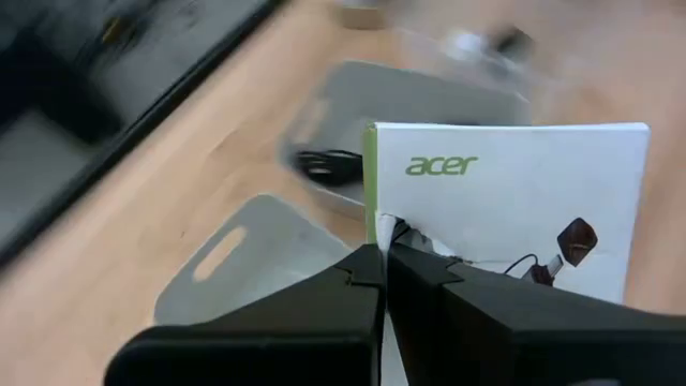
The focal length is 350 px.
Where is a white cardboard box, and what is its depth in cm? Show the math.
Pixel: (489, 187)
Edge pixels: (367, 211), (635, 212)
Apparent span = √((635 − 367)² + (212 − 211)²) = 268 px
True span ≈ 8.7 cm
Depth = focal length × true span / apparent span = 350 × 8.7 / 268 = 11.4 cm
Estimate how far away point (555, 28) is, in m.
0.436
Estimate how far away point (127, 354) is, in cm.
3.6
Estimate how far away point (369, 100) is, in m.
0.381
